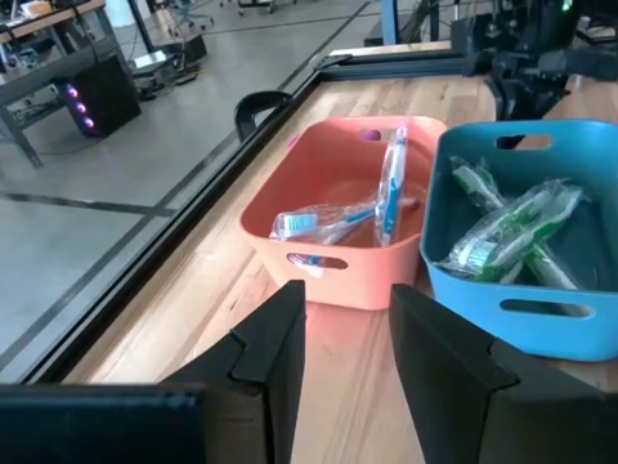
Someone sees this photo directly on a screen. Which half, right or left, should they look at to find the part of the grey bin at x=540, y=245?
right

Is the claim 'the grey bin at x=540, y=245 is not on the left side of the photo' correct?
yes

